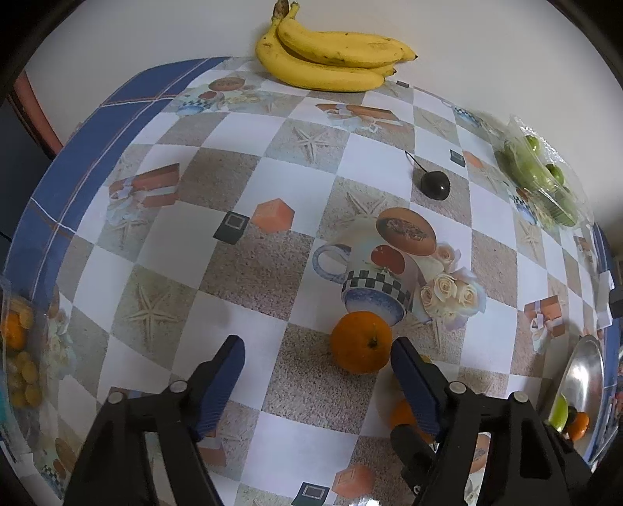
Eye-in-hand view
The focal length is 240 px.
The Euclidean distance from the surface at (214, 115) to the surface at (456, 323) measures 0.313 metres.
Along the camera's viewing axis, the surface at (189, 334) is 0.142 metres out.
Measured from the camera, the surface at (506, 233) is 0.190 metres away.
